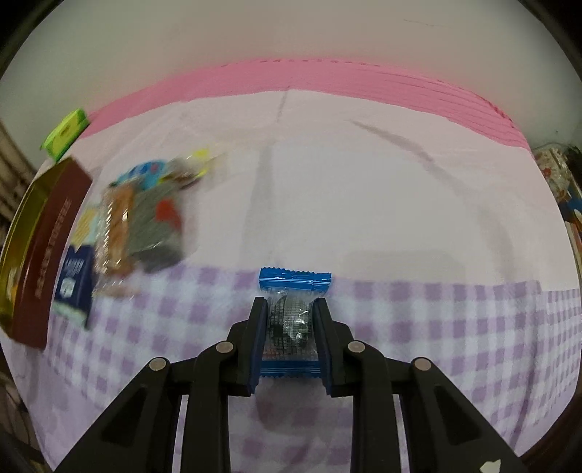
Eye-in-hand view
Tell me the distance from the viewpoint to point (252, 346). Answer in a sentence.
It's about 7.9 cm away.
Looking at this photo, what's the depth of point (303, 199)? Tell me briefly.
Roughly 17.9 cm.
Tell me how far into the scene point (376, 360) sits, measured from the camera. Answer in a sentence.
It's roughly 6.6 cm from the lens.
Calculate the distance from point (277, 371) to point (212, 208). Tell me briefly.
About 13.6 cm apart.
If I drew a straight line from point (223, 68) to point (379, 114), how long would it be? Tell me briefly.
Best guess: 32.3 cm.
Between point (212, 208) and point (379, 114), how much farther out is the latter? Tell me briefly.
Roughly 5.9 cm farther from the camera.
